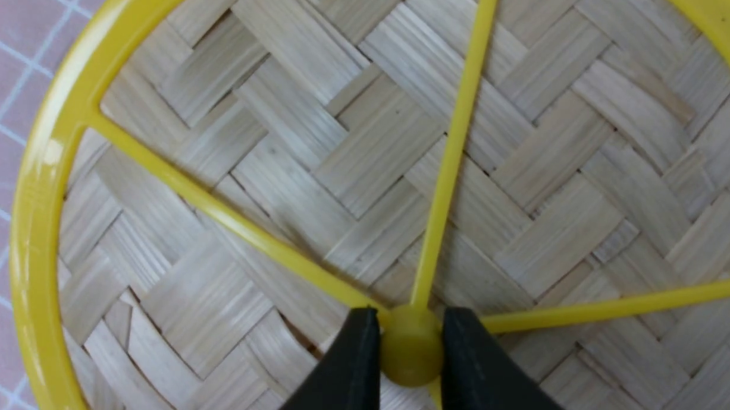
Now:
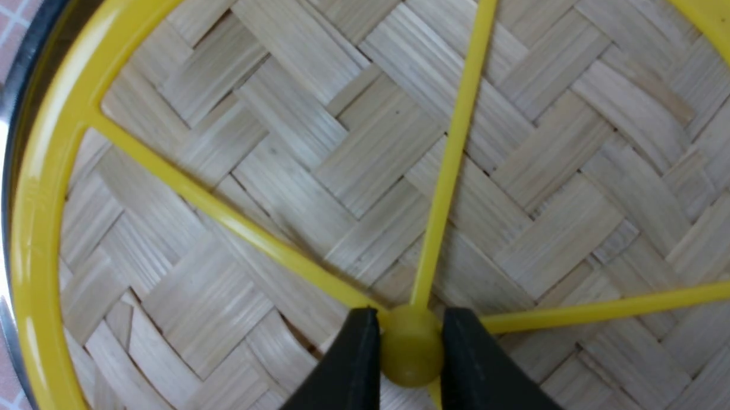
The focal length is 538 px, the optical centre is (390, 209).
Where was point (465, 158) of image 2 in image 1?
moved
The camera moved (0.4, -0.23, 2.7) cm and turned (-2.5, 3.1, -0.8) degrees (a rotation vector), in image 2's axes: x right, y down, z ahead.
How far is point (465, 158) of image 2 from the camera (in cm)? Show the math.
In image 1: it moved, so can't triangulate
Depth by eye ≈ 13.2 cm
